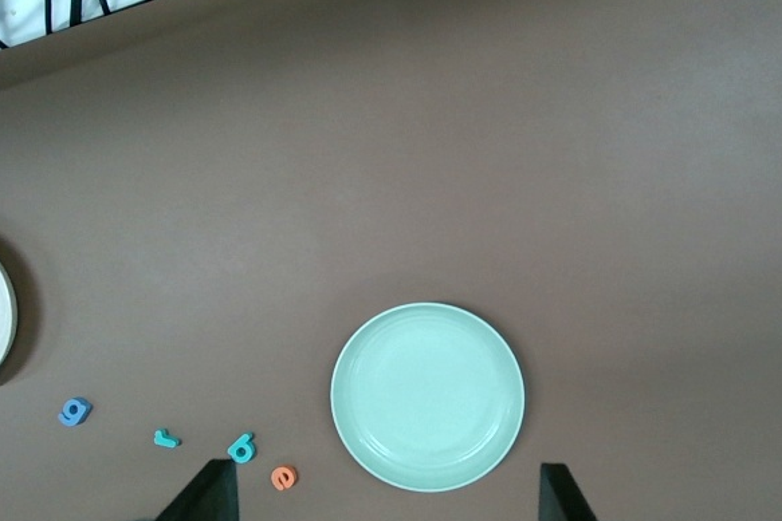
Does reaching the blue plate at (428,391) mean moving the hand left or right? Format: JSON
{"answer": "right"}
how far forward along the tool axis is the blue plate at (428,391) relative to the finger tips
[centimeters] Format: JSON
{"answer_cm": 37.7}
